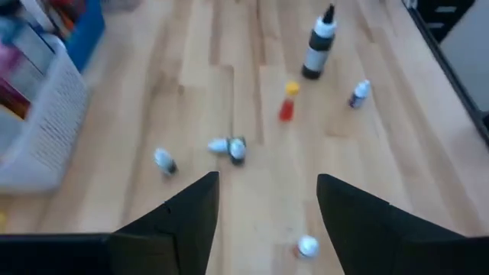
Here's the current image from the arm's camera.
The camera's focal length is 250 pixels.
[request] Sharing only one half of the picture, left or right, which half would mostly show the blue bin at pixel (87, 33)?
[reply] left
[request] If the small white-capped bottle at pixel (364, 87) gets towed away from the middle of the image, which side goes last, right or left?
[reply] left
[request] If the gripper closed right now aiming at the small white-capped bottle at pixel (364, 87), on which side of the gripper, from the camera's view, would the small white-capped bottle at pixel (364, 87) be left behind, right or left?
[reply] right
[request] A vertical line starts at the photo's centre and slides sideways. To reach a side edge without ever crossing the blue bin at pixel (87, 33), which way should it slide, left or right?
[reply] right
